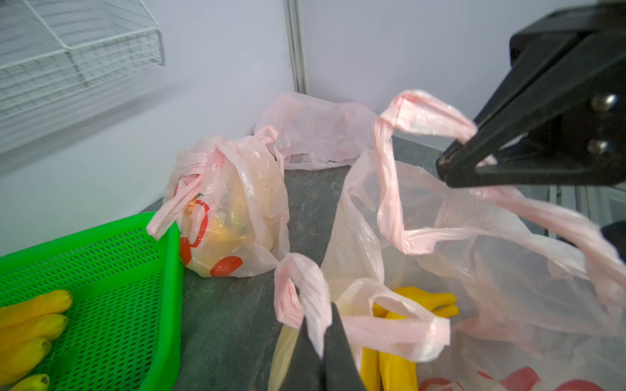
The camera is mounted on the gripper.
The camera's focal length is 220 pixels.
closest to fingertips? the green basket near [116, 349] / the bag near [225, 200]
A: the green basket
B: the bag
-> B
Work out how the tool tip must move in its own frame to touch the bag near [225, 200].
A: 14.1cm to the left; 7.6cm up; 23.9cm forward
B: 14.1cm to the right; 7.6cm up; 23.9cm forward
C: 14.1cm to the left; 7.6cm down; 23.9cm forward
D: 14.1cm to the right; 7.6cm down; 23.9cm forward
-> C
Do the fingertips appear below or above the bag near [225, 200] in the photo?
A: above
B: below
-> B
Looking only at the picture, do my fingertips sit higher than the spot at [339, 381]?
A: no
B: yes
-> B
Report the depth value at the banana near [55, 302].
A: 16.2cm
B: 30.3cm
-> B
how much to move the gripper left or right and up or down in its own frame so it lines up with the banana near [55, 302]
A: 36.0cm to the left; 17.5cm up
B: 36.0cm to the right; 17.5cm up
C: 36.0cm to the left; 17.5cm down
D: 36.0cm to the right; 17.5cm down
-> C
